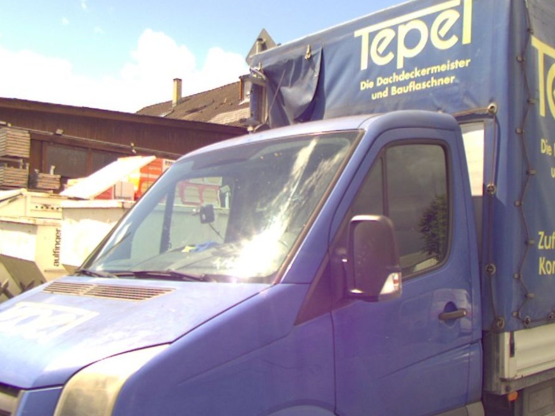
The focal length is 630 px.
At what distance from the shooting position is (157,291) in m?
2.53

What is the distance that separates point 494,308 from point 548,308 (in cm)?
43

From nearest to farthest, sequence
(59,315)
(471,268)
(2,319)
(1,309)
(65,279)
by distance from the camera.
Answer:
(59,315)
(2,319)
(1,309)
(471,268)
(65,279)

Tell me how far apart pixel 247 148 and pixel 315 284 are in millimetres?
1014

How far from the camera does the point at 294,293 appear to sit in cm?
246

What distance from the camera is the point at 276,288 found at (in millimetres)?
2455

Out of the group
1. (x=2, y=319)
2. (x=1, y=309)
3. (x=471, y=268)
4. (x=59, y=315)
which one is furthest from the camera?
(x=471, y=268)

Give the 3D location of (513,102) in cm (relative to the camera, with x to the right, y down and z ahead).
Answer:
(127, -54, 355)

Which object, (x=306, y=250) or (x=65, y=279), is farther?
(x=65, y=279)

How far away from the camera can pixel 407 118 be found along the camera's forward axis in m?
3.18

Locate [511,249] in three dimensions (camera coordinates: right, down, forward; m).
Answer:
(1.26, 0.22, 3.49)

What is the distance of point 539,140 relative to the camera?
144 inches

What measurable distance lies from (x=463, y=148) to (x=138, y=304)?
2137 millimetres

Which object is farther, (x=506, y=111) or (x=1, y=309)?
(x=506, y=111)

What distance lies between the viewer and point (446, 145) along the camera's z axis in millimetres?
3402

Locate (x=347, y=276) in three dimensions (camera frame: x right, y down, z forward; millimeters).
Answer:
(284, 274, 2616)

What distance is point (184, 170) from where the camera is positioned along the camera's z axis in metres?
3.75

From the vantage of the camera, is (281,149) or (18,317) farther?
(281,149)

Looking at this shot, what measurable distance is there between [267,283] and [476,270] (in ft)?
4.71

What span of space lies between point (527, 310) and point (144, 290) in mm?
2189

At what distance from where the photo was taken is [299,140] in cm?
319

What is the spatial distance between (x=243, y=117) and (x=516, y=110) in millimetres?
1970

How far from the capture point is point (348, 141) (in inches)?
119
